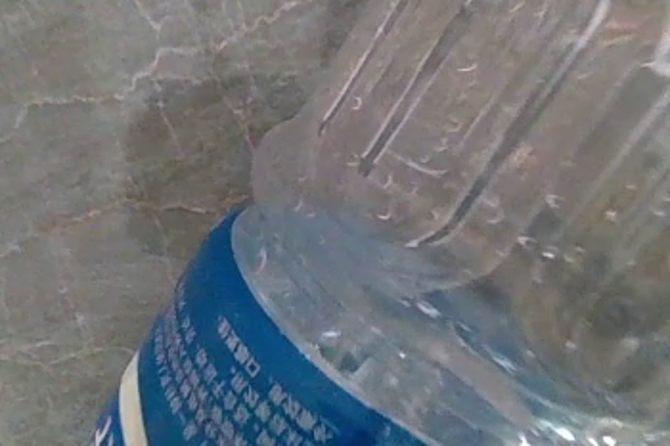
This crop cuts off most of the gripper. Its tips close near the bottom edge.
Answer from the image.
The depth of the blue-labelled bottle at 353,431 is 0.083 metres.
Lining the jaws up with the blue-labelled bottle at 353,431 requires a translation of 0.002 metres to the right and 0.009 metres up.
